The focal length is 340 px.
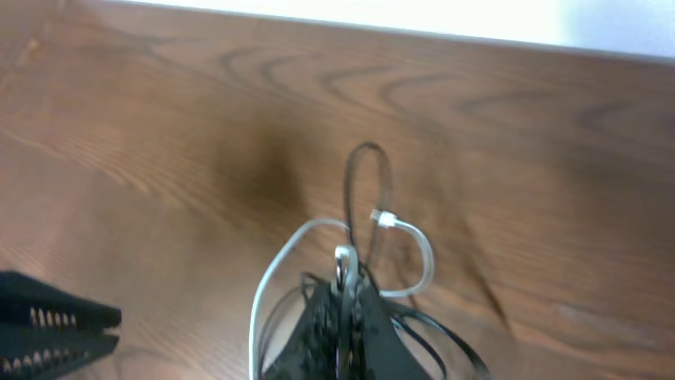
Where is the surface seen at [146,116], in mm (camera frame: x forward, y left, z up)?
(589, 326, 124)

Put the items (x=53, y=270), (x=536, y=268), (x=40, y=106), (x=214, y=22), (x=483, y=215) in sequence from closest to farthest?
1. (x=536, y=268)
2. (x=483, y=215)
3. (x=53, y=270)
4. (x=214, y=22)
5. (x=40, y=106)

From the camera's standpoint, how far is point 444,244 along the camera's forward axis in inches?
15.44

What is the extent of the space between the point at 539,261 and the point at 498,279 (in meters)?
0.047

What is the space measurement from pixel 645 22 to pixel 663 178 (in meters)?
0.164

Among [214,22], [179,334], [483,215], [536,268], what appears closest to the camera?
[536,268]

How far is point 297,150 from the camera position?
0.484m

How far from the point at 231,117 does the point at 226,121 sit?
0.011 metres

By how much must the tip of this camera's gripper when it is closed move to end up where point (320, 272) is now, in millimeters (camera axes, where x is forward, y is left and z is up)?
(327, 17, -69)

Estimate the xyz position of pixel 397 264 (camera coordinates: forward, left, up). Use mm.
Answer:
(400, -73, -89)

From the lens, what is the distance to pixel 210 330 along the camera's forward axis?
0.438 meters

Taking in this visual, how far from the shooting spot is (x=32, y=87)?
71.1cm

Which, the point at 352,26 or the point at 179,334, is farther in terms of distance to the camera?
the point at 352,26

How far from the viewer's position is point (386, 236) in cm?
41.3

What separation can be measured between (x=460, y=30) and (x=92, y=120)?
2.115ft

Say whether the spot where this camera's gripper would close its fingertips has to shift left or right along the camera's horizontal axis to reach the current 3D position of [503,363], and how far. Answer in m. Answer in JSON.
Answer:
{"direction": "right", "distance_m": 0.171}

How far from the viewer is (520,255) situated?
0.367 m

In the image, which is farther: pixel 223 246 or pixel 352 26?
pixel 352 26

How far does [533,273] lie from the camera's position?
0.359 metres

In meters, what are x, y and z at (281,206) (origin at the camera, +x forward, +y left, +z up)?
(0.464, 0.072, -0.024)

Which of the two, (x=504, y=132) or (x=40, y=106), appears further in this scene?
(x=40, y=106)

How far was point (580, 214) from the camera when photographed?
363 mm

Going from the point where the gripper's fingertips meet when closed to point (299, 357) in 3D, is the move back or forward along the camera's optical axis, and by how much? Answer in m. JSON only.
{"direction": "back", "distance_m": 0.037}

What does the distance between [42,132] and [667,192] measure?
0.963 meters

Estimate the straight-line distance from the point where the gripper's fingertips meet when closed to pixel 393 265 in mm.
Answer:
319

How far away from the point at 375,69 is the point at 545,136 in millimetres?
237

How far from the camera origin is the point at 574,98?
1.318 feet
